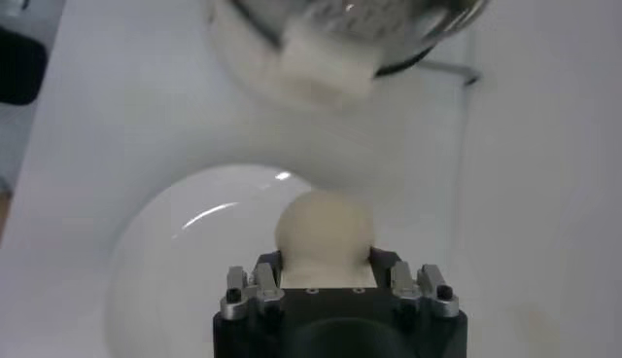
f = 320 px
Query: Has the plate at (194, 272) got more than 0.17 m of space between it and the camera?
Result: Yes
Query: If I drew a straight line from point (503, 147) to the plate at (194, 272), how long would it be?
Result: Roughly 0.466 m
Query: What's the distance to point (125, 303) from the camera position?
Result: Roughly 0.356 m
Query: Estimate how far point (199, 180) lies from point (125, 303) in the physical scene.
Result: Roughly 0.159 m
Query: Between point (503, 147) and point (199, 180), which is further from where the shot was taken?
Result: Point (503, 147)
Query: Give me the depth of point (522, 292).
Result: Roughly 0.406 m
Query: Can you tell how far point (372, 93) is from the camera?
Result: Roughly 0.500 m
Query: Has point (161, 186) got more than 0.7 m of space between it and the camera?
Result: No
